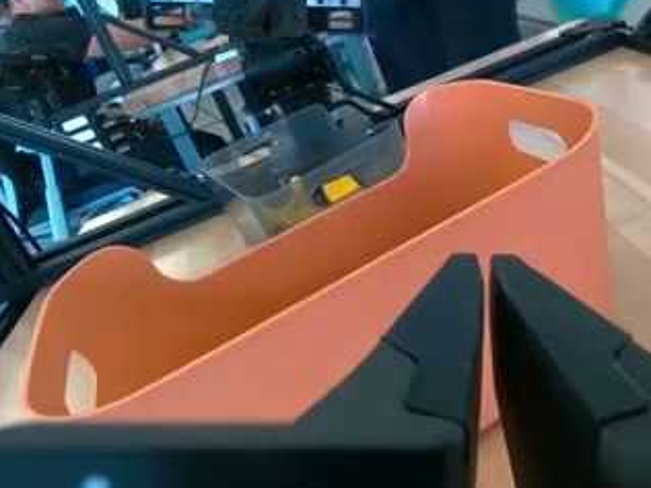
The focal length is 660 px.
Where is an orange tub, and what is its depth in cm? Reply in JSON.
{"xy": [254, 361], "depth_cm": 23.7}
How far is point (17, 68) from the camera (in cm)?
182.9
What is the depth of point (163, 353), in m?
0.371
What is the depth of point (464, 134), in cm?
42.9
